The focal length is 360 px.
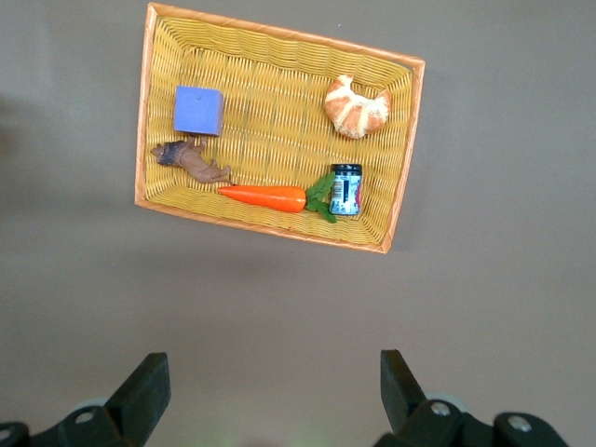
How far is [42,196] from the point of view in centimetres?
59.8

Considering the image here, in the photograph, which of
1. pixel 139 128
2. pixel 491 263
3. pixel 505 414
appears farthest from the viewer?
pixel 491 263

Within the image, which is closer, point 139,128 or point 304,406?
point 139,128

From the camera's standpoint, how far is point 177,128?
516 mm

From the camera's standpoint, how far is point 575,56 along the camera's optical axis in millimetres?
560

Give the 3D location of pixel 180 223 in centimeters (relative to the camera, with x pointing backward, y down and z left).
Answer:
(-60.2, -0.3, 20.0)

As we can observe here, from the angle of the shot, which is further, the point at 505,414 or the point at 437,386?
the point at 437,386

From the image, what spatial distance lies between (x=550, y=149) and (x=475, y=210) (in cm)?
15.5

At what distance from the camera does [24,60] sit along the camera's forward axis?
56.4cm

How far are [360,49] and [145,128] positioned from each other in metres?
0.32

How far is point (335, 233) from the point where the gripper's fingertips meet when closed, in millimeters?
410

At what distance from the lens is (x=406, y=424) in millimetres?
100

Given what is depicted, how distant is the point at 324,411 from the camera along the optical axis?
65.6 centimetres

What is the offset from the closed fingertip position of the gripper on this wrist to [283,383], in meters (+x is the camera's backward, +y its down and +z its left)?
(-0.482, 0.225, 0.019)

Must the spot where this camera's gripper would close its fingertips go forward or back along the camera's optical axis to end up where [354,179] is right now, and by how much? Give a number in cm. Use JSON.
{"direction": "forward", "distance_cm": 38.4}

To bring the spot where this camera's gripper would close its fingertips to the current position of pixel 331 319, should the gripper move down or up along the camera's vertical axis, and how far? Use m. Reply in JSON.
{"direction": "down", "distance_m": 0.106}

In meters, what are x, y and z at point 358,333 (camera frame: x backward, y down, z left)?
(-0.634, 0.192, -0.102)

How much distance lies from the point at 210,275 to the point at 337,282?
0.22 meters

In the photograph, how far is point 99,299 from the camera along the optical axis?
2.041ft

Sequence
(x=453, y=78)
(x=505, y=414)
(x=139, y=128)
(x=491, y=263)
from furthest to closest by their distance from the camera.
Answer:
(x=491, y=263) > (x=453, y=78) > (x=139, y=128) > (x=505, y=414)

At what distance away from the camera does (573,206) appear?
1.965 feet

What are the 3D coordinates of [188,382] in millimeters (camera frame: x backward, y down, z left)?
(-645, 283, 200)

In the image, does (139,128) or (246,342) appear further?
(246,342)

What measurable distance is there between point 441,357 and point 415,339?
60 mm

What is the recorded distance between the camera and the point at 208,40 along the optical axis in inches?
20.76

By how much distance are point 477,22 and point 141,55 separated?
527 millimetres

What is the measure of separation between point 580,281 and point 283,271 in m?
0.52
